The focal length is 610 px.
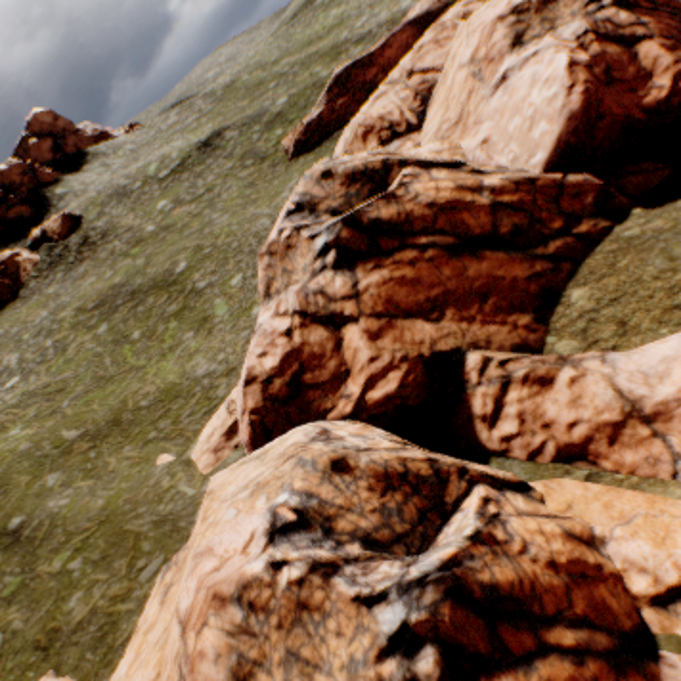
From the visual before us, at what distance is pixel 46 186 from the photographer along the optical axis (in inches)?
2608

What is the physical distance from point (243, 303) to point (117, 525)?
1507 cm

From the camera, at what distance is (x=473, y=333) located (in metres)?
21.9

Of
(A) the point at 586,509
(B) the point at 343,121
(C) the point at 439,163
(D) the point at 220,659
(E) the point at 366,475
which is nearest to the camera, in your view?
(D) the point at 220,659

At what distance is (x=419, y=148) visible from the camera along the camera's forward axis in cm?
3525

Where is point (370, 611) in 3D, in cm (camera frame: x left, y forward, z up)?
(-58, 1155, -538)

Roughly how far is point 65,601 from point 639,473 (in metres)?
21.5

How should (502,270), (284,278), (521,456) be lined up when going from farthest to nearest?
(284,278) → (502,270) → (521,456)

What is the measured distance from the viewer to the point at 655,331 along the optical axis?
20.1m

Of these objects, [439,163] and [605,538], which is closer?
[605,538]

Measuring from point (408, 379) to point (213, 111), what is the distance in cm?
5585

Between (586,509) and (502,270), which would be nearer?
(586,509)

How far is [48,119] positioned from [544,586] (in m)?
77.5

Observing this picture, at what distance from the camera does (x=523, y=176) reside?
84.5 feet

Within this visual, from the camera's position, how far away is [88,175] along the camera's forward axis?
6760 centimetres

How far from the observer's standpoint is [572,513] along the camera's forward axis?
16.4 metres

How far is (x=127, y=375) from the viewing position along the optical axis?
35.9m

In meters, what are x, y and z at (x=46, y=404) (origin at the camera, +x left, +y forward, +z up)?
(18.56, 37.47, -4.13)

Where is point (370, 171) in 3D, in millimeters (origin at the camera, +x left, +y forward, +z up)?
(-1170, 27306, 6983)

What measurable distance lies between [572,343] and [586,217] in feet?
20.1

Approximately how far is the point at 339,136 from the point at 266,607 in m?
41.8

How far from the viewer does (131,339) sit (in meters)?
39.7
